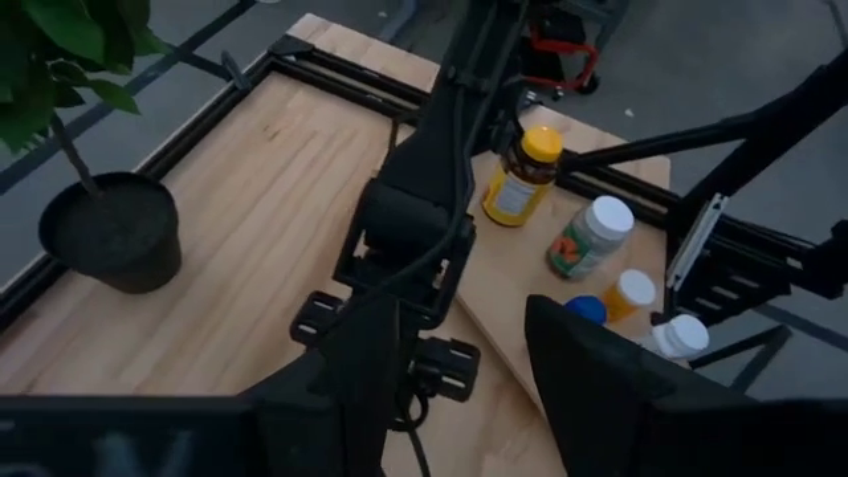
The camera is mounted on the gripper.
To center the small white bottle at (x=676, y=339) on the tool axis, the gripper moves 254 mm to the right and 196 mm down.
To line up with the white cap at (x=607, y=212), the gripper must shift right.
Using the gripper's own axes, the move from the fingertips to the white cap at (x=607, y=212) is 191 mm to the right, 77 mm down and 366 mm forward.
